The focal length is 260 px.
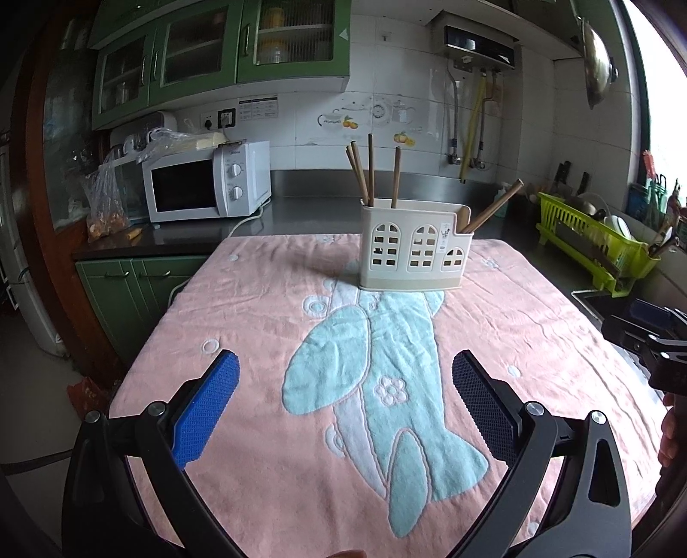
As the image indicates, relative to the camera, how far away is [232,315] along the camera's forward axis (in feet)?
1.23

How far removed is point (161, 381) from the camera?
25.0 cm

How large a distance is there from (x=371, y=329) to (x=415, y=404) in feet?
0.44

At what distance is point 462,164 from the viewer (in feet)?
3.61

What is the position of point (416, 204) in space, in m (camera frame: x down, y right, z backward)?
(-0.128, 0.122, -0.440)

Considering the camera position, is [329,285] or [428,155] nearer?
[329,285]

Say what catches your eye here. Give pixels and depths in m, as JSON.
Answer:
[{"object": "white microwave", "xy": [206, 183], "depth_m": 0.751}, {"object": "pink towel", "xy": [266, 326], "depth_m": 0.360}, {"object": "cream utensil holder", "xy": [414, 249], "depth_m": 0.416}]

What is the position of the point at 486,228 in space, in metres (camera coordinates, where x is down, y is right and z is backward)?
(-0.183, 0.517, -0.870)

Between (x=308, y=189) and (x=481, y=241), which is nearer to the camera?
(x=481, y=241)

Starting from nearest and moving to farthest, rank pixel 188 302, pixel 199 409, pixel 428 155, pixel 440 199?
pixel 199 409
pixel 188 302
pixel 428 155
pixel 440 199

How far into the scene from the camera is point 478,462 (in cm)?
18.8

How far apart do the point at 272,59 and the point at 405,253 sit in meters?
0.87

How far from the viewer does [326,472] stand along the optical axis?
0.621ft

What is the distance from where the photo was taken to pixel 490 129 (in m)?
1.00

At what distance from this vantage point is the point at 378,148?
107.3cm

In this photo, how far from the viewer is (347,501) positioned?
0.540 feet

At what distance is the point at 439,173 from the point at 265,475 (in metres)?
1.28

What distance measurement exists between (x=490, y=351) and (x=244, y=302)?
381 millimetres
